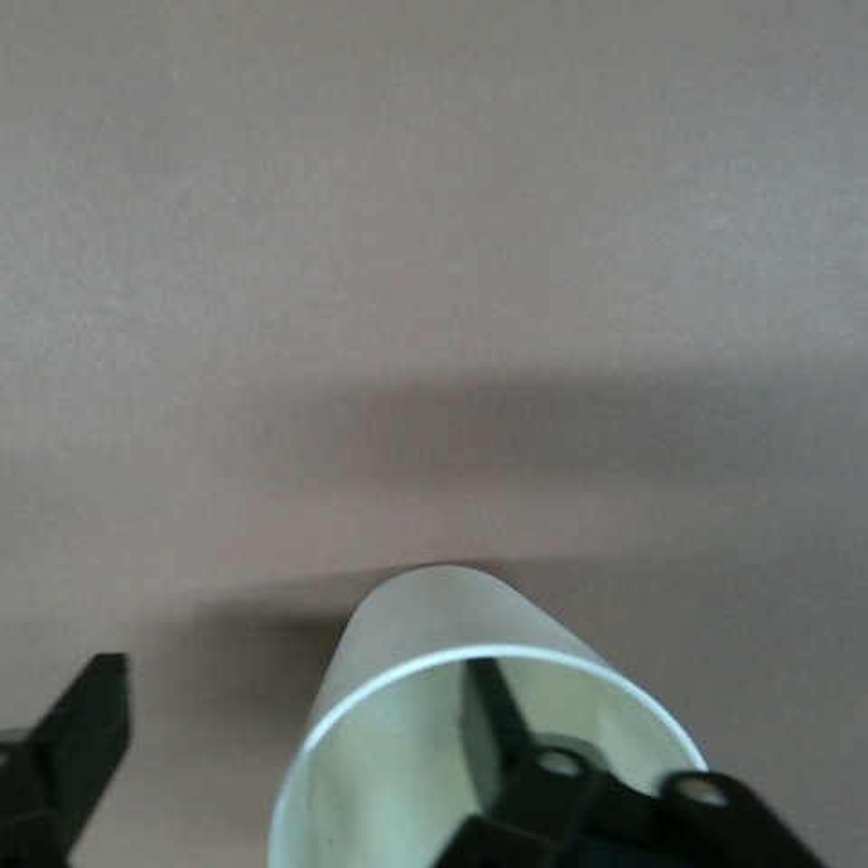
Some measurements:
The separation between the fingertips and the cup at (375,794) measures 3.6 centimeters.
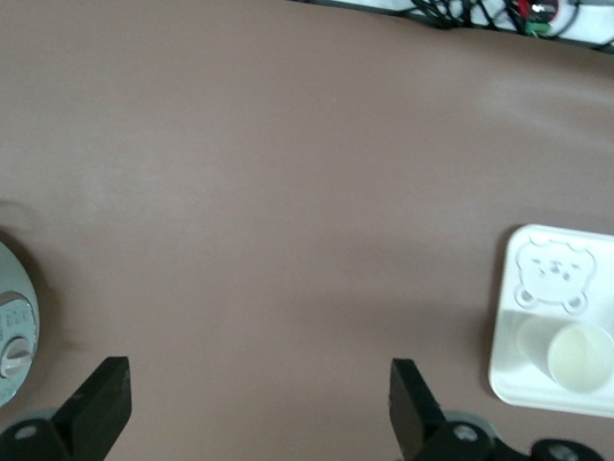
The separation between the fingertips and the cup at (574,353) measures 43.9 centimeters.
